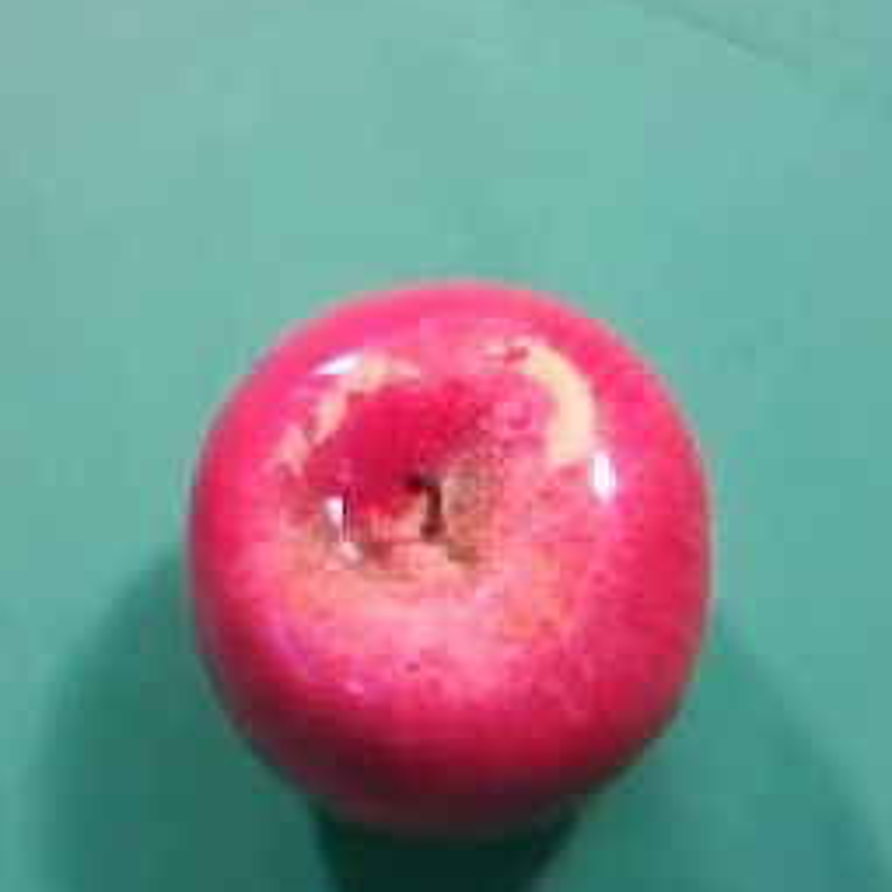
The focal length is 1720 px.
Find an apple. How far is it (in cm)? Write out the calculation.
Position in the image: (446, 557)
Opposite edges: (449, 285), (449, 834)
Size in the image = 834 − 285 = 549 px
Real size ≈ 7.5 cm
Distance = focal length × real size ÷ size in the image = 1720 × 7.5 ÷ 549 = 23.5 cm
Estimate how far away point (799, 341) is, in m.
0.297
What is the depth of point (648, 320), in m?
0.298
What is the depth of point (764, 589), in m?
0.289
